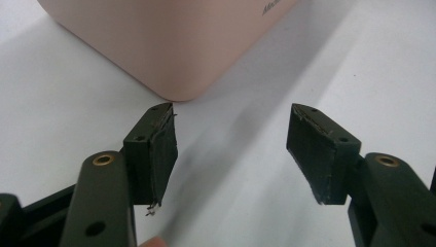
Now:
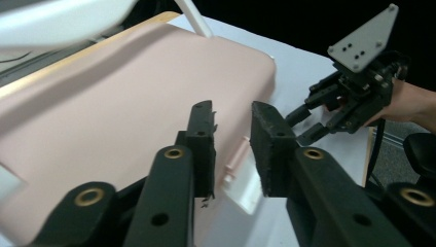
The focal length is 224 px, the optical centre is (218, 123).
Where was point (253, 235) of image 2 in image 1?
[315, 62]
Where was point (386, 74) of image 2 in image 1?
out of view
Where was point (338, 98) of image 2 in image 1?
out of view
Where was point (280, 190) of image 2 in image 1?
on the gripper
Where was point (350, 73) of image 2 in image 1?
out of view
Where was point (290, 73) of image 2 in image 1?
out of view
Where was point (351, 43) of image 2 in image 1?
out of view
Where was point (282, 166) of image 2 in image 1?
on the gripper
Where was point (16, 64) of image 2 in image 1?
out of view
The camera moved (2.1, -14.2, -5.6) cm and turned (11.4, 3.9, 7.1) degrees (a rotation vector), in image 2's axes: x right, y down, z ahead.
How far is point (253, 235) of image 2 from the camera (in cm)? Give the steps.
Same point in image 1: (315, 62)
Lens distortion: small
Corrected for the turn = (315, 62) rotated by (-11.4, -3.9, -7.1) degrees = (289, 99)
Parallax in y = 99 − 235 = -136 px
Pixels from centre = 99 − 123 = -24 px
Depth = (focal length × move down − pixels from centre × move ahead) ÷ parallax = (224 × (-14.2) − (-24) × (-5.6)) ÷ (-136) = (-3180.8 − 134.4) ÷ (-136) = -3315.2 ÷ (-136) = 24.4 cm
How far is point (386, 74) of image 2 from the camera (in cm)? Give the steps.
Same point in image 1: out of view, so can't triangulate
Depth ≈ 25.6 cm
